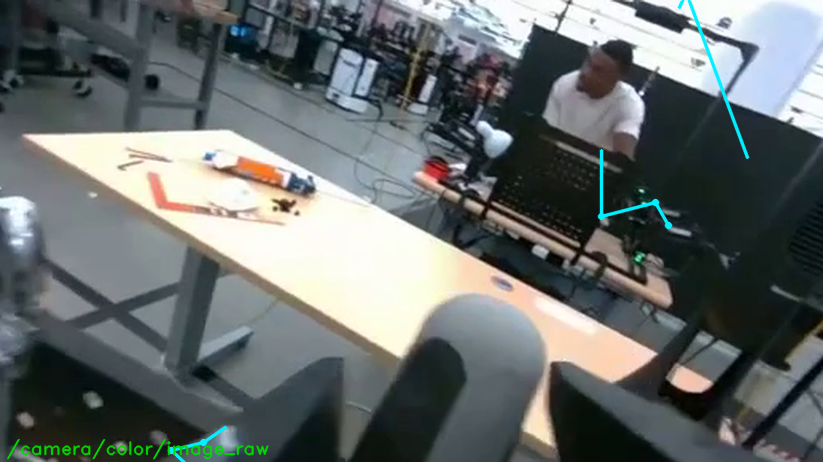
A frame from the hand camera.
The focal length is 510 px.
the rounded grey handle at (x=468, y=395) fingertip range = 1.7 centimetres
